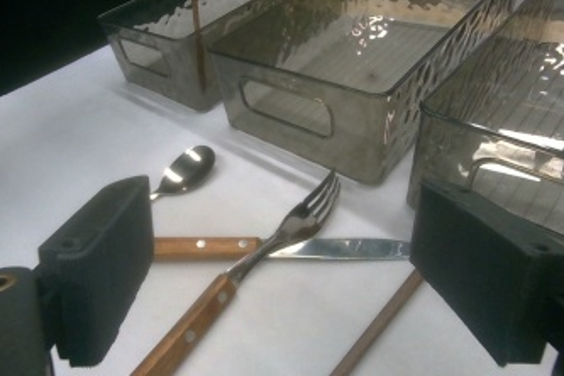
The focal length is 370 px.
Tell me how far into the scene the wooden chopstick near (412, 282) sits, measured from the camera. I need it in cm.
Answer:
~20 cm
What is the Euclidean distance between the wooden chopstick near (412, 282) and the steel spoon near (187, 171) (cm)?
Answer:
~17 cm
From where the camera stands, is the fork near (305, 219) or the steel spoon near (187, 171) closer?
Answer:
The fork
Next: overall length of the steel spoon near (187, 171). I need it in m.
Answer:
~0.05 m
